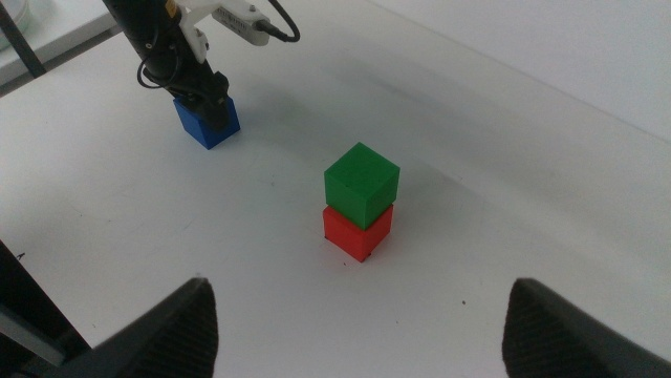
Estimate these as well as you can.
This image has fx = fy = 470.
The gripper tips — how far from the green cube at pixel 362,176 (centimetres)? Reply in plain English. Around 29.4 cm, I'd say.
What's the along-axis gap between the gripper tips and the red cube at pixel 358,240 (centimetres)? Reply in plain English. Around 30.4 cm forward.
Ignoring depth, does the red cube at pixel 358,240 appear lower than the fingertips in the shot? No.
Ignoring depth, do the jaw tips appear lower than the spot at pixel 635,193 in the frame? Yes.
